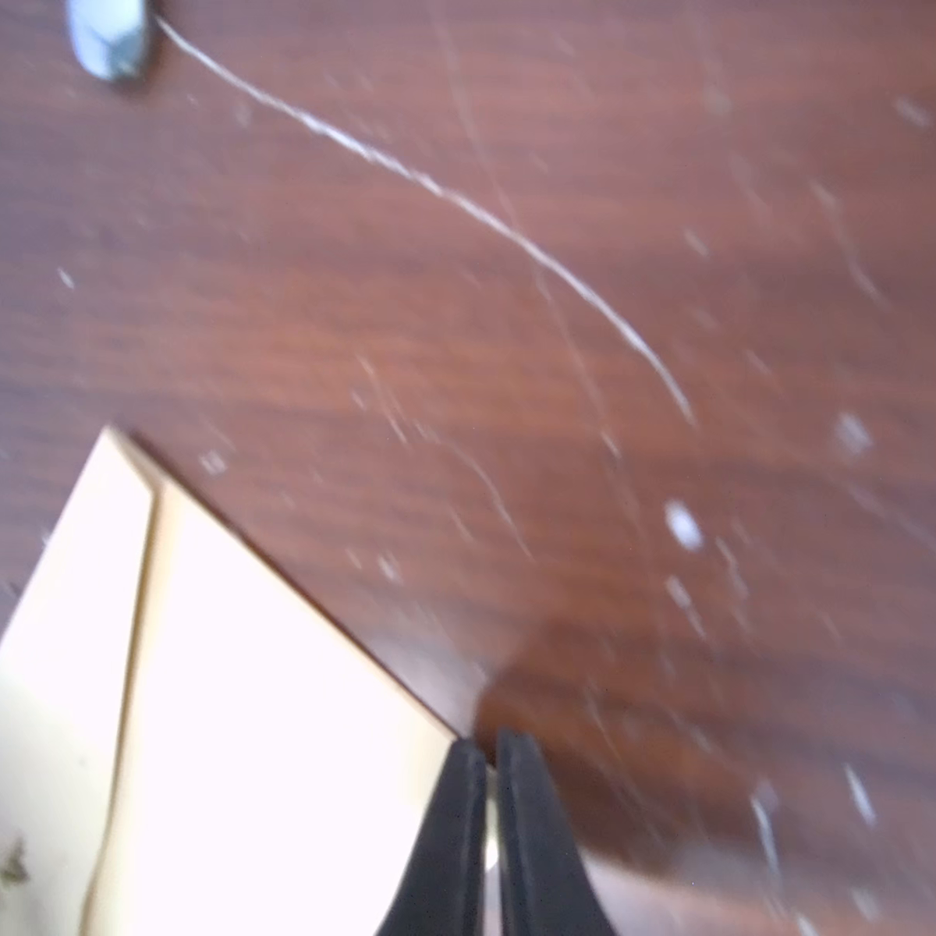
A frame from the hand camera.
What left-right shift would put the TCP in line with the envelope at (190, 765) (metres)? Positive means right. -0.059
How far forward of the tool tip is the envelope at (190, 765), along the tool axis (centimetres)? 1.2
